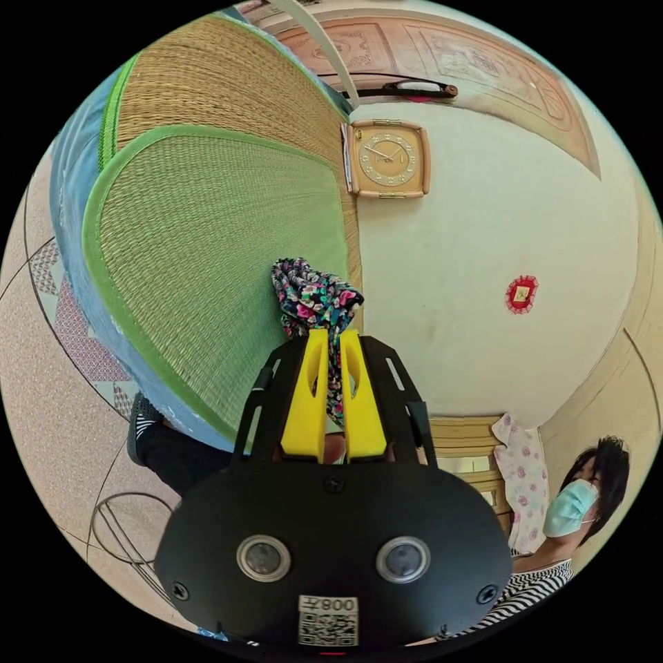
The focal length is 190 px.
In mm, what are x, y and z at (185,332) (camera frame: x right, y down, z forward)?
(-178, -7, 189)

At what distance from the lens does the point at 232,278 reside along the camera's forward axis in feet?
0.858

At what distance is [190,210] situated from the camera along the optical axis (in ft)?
0.537

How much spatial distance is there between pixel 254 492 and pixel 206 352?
9.18 inches

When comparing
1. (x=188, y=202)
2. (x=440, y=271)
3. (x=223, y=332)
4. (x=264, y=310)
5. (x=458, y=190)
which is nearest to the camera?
(x=188, y=202)

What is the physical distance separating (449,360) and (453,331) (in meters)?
0.325

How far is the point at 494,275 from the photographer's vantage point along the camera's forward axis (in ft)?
3.463

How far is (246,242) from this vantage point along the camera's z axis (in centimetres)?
27.8

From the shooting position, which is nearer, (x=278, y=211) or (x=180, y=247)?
(x=180, y=247)

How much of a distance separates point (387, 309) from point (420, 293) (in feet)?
0.931

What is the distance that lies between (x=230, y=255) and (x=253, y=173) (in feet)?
0.556

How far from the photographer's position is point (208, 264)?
0.697ft

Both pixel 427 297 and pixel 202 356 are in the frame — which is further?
pixel 427 297

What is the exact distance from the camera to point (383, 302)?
56.69 inches

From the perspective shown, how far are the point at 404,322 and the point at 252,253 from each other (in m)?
1.386

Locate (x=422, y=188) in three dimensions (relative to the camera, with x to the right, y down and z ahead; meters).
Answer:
(0.502, -0.871, 0.858)

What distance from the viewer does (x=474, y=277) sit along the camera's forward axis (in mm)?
1117

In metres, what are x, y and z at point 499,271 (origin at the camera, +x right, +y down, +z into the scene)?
(1.154, -0.470, 1.027)

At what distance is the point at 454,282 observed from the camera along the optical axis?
3.883 feet

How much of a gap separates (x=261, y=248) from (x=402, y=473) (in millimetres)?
377

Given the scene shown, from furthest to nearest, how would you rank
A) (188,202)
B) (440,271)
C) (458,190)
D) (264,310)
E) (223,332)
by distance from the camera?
(440,271), (458,190), (264,310), (223,332), (188,202)

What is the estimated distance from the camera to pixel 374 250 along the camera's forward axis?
4.002ft

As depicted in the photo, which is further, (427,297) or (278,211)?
(427,297)
